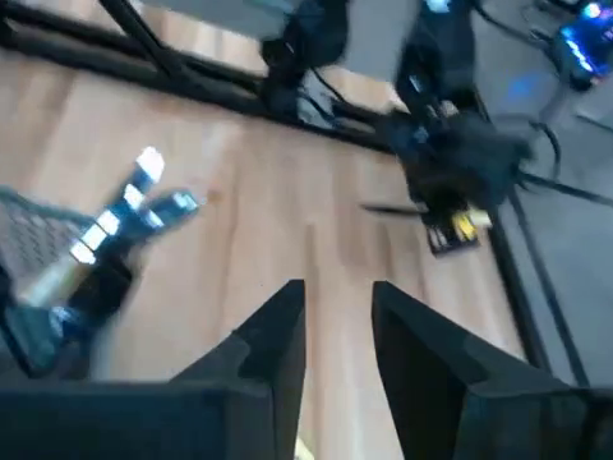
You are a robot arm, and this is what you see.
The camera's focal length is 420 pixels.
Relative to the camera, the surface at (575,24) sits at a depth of 310 cm.
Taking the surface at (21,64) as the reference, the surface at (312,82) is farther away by 16 cm.
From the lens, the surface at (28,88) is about 48 cm away.
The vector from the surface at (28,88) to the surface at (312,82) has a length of 38 cm.
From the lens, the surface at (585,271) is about 197 cm away.
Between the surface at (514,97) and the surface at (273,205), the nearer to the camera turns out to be the surface at (273,205).
